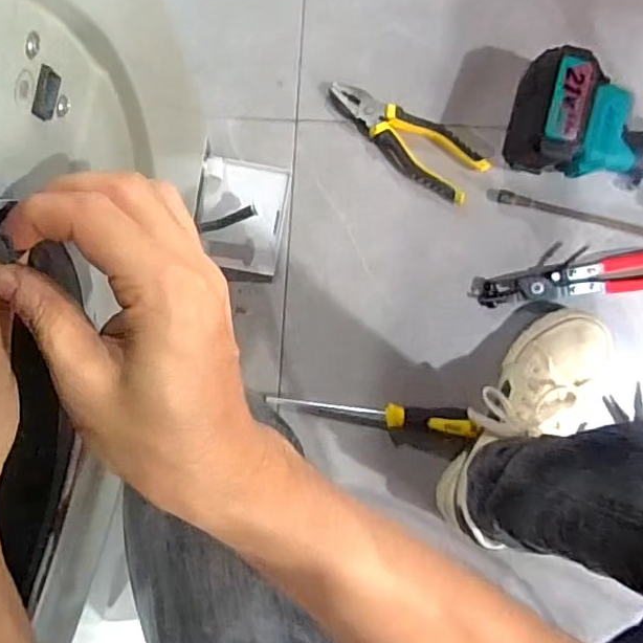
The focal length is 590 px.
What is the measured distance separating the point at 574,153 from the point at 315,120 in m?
0.25

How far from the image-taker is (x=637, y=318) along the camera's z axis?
68.8cm

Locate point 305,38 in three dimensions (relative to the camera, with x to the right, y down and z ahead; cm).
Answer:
(-2.3, -31.3, 62.9)

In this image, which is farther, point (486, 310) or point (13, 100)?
point (486, 310)

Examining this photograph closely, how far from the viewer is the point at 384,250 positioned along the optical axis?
26.30 inches

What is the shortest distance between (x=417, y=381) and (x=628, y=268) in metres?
0.24

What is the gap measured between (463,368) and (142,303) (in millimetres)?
545

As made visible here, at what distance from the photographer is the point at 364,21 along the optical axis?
0.63 meters

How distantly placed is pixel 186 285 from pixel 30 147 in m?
0.09

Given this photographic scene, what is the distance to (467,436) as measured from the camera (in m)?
0.65

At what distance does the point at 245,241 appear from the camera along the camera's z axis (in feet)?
2.09

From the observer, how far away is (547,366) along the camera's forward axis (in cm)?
64.3

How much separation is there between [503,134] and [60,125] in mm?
533

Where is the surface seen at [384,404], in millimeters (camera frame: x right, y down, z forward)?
(59, 87, 673)

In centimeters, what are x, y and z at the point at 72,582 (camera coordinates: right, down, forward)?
(-19.2, 19.7, 43.4)

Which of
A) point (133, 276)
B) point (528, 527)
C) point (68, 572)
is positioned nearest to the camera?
point (133, 276)

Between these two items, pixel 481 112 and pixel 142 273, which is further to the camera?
pixel 481 112

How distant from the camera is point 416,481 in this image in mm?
690

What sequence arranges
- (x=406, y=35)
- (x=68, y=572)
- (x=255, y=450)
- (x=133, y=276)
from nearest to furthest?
1. (x=133, y=276)
2. (x=255, y=450)
3. (x=68, y=572)
4. (x=406, y=35)

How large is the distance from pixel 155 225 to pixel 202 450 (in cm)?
8.0

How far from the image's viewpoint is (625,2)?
2.167 feet

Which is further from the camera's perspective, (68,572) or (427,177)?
(427,177)

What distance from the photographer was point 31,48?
0.603 feet
